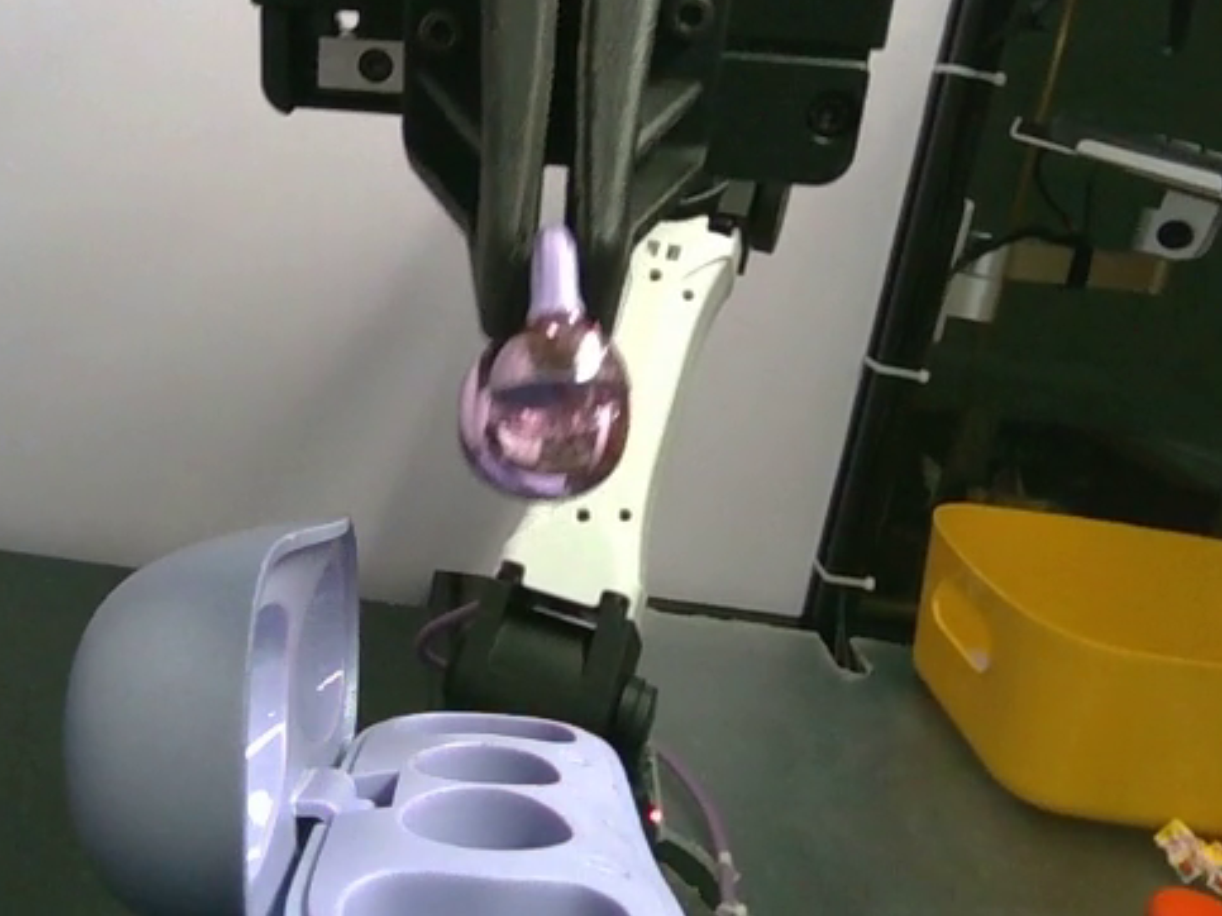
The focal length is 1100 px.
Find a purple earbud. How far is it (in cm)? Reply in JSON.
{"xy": [542, 401], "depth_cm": 10.2}
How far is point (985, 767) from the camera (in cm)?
67.0
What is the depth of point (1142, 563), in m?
0.78
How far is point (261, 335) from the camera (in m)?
0.77
